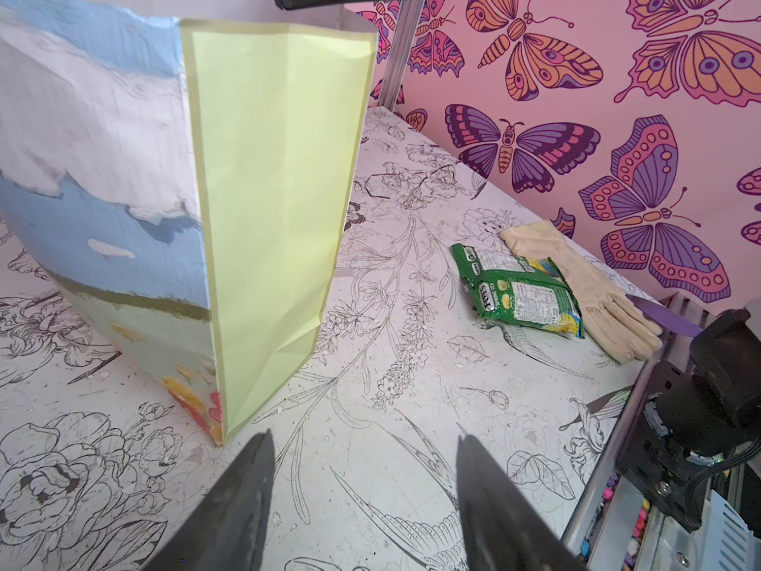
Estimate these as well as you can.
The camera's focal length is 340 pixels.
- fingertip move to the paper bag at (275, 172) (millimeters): left 44, up 48, forward 103
